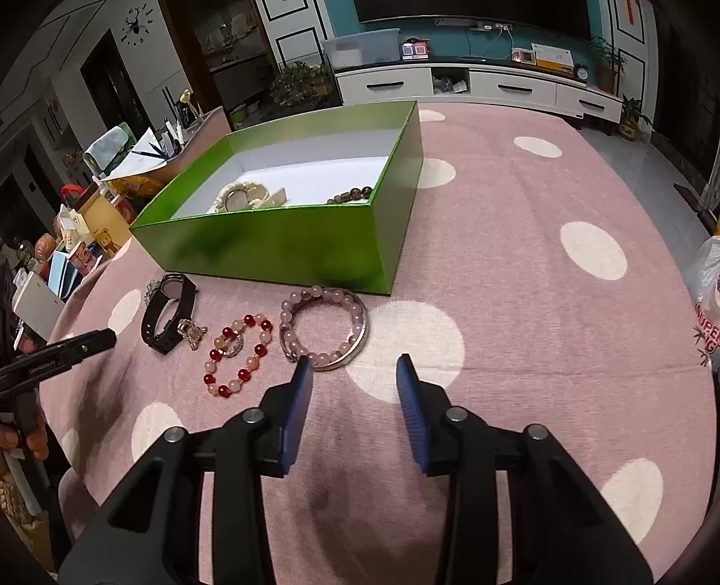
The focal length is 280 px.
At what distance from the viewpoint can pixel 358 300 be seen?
0.591 feet

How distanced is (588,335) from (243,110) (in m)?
3.609

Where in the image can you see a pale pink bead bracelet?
(322, 326)

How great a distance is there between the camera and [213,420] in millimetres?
155

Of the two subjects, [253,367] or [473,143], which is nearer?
[253,367]

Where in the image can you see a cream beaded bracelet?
(245, 198)

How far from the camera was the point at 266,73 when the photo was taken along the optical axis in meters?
2.755

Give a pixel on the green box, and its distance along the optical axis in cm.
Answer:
(288,243), 17.0 cm

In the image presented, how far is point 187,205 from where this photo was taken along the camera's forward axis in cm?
29.7

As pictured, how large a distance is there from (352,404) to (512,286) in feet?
0.429

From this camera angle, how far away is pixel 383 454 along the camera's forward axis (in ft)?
0.417

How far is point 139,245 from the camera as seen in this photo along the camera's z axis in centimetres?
34.5

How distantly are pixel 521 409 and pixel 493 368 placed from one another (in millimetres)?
30

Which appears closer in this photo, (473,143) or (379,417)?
(379,417)

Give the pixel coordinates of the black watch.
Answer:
(167, 317)

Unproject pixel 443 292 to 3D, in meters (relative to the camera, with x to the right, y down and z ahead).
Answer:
(0.058, 0.000, 0.180)

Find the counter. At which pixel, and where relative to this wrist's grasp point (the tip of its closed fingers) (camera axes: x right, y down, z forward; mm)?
(540, 189), offset (189, -142, 96)

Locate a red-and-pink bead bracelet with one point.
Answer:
(239,356)

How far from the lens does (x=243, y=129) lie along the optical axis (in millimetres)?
315

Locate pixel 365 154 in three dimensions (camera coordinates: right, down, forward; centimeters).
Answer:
(1.1, -16.9, 31.1)

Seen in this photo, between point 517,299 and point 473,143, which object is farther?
point 473,143

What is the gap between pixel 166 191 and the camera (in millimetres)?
261
